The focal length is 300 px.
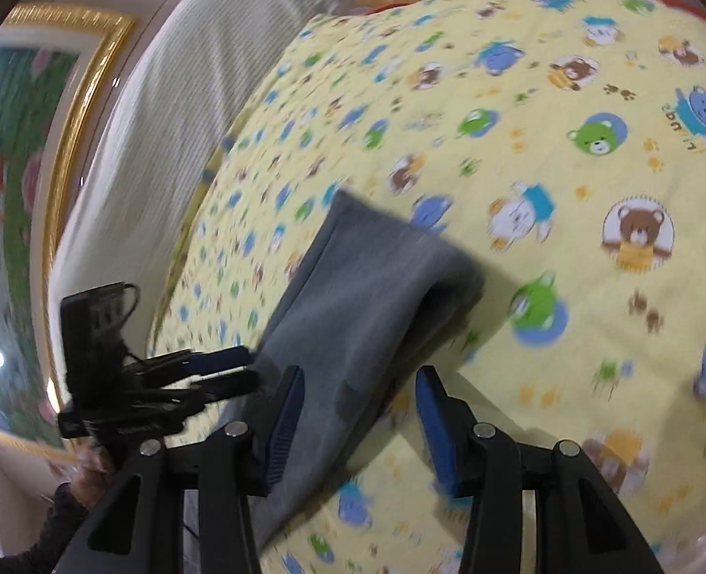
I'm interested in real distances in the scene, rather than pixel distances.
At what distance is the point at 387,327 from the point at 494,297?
5.3 cm

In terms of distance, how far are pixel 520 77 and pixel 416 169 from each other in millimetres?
104

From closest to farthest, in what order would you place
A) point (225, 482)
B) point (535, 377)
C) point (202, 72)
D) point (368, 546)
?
point (225, 482)
point (535, 377)
point (368, 546)
point (202, 72)

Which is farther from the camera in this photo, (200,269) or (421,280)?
(200,269)

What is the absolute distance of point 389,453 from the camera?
0.147m

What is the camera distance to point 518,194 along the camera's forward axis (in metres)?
0.130

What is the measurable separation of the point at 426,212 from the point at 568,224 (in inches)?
3.41

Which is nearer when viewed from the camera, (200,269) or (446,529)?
(446,529)

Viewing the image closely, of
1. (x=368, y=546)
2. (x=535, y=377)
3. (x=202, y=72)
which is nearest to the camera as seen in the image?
(x=535, y=377)

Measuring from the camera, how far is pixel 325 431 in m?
0.170

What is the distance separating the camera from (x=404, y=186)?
0.194 meters

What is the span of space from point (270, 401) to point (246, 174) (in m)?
0.505

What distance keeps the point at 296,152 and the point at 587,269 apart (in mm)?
350

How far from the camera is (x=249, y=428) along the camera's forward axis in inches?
2.97

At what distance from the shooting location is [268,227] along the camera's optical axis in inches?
13.81

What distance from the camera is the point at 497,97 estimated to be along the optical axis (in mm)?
148

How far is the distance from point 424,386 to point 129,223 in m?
0.682

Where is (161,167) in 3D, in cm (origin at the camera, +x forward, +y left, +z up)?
(49.5, 40.3, 25.3)

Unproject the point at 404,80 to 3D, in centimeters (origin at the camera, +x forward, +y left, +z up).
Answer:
(22.6, -4.6, 19.4)

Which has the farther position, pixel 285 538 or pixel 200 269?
pixel 200 269

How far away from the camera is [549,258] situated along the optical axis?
0.368 ft

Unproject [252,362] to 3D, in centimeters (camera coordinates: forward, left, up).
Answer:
(21.4, 7.8, -5.7)

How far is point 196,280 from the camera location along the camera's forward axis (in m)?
0.572
